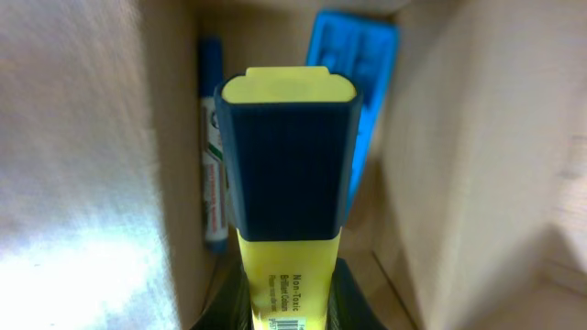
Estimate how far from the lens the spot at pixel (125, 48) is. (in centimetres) 20.1 centimeters
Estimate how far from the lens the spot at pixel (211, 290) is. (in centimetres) 20.5 centimeters
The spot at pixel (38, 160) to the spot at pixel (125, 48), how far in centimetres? 11.0 centimeters
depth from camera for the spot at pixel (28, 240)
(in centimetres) 23.8 centimeters
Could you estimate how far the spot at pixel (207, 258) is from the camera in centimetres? 20.3 centimeters
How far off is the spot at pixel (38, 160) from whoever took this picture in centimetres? 22.0 centimeters
